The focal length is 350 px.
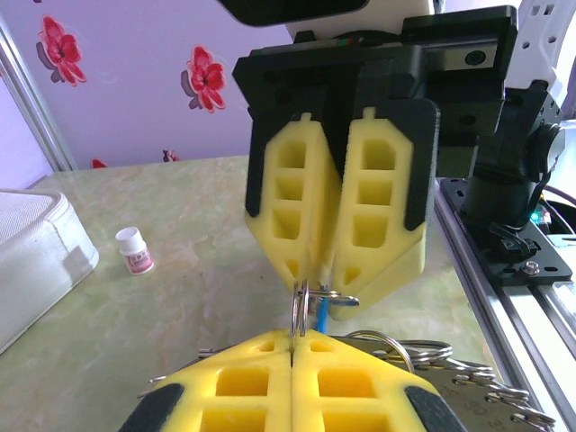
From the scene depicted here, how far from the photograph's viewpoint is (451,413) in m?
0.057

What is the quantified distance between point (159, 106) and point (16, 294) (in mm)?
462

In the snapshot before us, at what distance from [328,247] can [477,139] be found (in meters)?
0.075

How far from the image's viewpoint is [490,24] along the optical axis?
0.111 m

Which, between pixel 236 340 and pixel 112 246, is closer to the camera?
pixel 236 340

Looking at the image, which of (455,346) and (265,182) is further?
(455,346)

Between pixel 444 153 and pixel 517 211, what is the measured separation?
272mm

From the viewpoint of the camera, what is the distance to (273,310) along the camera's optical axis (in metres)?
0.339

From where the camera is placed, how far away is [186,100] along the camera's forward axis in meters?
0.685

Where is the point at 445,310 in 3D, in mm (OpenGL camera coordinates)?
(140, -84, -311)

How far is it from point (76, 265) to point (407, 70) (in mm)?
418

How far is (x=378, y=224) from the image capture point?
4.26 inches

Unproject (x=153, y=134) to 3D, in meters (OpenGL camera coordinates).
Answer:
(-0.280, 0.169, -0.732)

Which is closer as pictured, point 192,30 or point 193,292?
point 193,292

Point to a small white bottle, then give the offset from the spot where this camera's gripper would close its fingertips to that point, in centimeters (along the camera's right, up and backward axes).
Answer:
(136, 251), offset (-17.2, -1.1, -30.1)

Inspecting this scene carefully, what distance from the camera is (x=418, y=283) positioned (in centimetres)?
34.2

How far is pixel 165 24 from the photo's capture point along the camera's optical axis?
2.024ft

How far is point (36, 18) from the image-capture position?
63.1 cm
